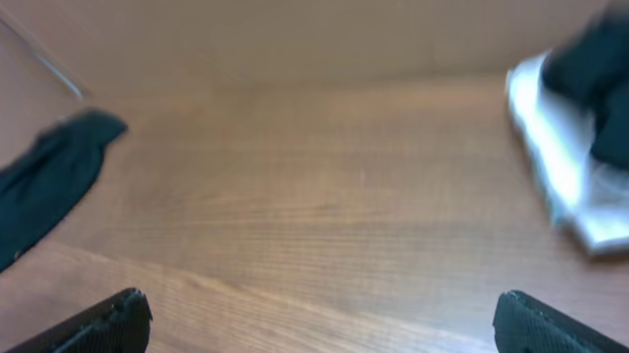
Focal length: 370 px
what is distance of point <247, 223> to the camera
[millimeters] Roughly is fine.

486

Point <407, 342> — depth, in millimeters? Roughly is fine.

332

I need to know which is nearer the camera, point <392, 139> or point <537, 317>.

point <537, 317>

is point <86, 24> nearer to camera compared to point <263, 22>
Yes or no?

No

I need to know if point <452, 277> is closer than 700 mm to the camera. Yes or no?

Yes

